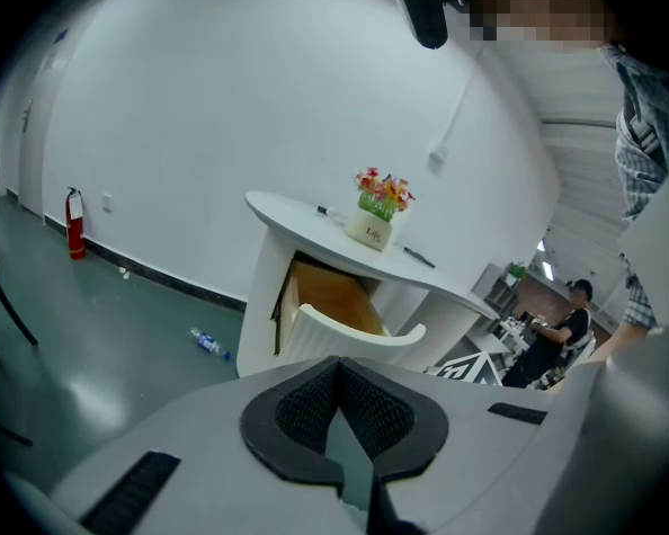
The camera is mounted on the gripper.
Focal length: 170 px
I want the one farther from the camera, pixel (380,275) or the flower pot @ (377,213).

the flower pot @ (377,213)

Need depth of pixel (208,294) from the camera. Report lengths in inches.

33.2 inches

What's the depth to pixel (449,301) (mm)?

657 millimetres

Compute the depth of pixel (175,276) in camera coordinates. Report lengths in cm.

77.4 centimetres

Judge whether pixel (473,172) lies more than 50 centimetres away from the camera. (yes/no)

yes

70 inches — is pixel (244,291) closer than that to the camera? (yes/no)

yes

